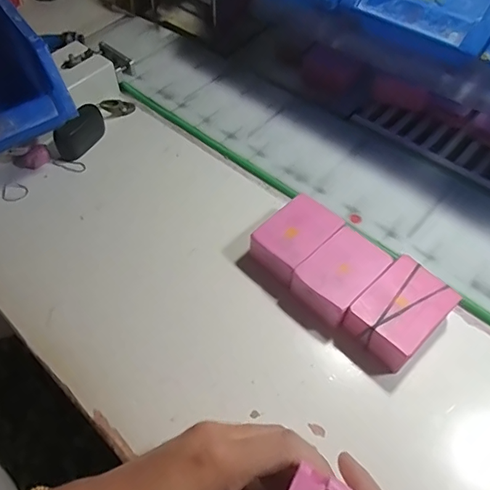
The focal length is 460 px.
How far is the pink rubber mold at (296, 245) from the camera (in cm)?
39.8
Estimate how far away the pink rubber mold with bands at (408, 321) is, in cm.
35.5
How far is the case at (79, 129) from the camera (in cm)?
49.2
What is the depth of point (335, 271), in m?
0.36
